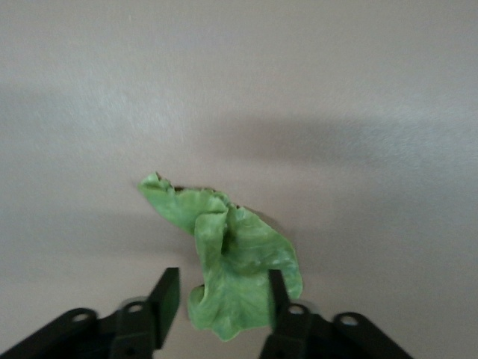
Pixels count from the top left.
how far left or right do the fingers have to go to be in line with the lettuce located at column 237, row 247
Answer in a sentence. I'd say 8 mm to the right.
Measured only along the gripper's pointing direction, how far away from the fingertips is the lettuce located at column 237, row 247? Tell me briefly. Roughly 45 mm.
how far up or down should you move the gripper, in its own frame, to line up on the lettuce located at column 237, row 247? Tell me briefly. Target offset 12 mm up.
